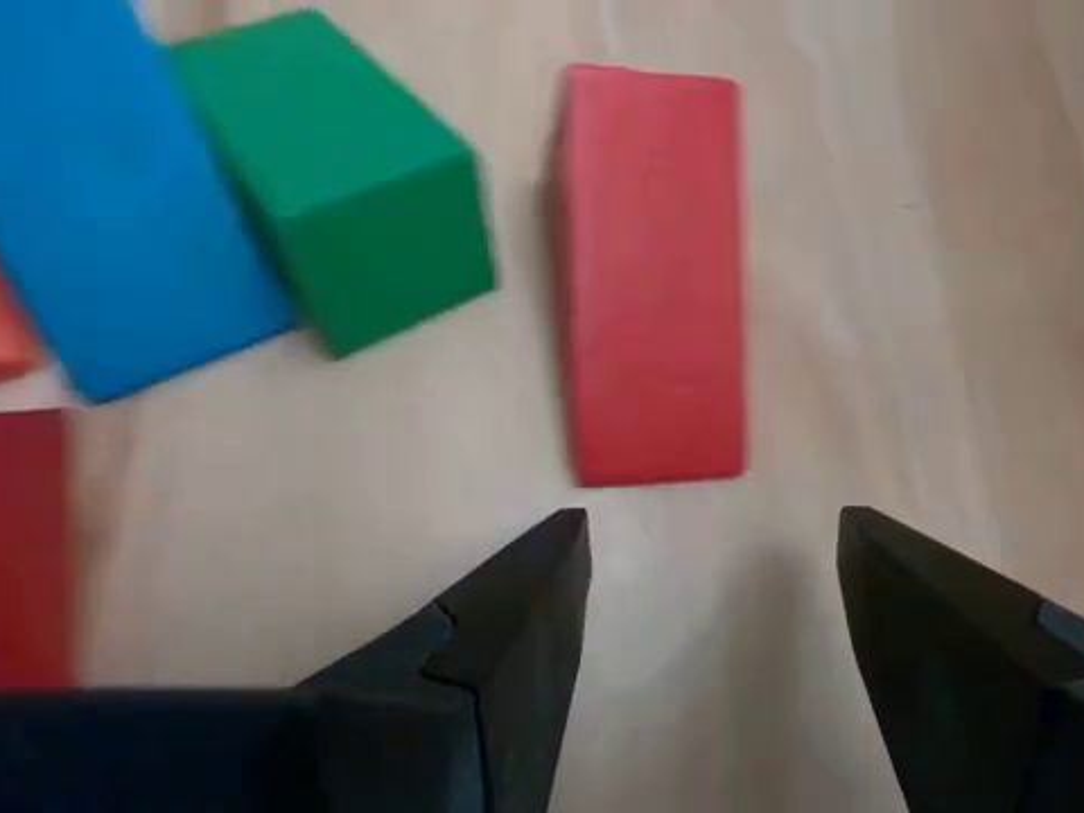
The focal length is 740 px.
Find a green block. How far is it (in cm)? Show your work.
Location: (335, 175)
Endpoints: (247, 210), (432, 115)
Apparent size = sqrt((432 - 247)^2 + (210 - 115)^2) = 208 px
Physical size ≈ 2.9 cm
Depth = focal length * physical size / apparent size = 740 * 2.9 / 208 = 10.3 cm
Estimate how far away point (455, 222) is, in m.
0.109
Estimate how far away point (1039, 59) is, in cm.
18.6
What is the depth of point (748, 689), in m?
0.110
